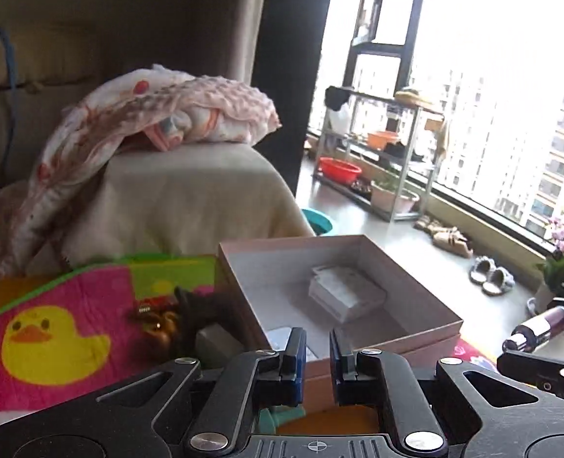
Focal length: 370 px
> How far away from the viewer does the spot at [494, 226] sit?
approximately 76.7 inches
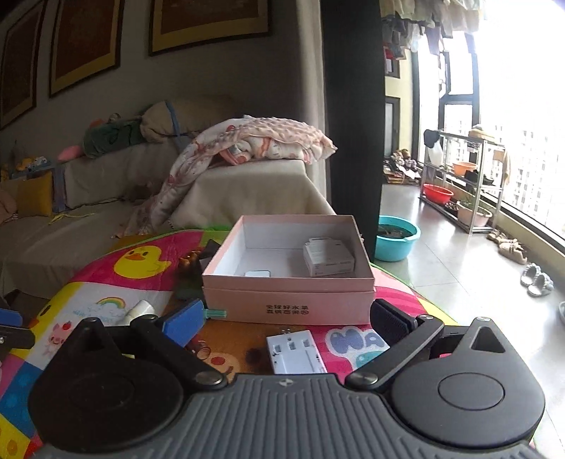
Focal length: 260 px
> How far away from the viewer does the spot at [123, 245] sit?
approximately 20.7 inches
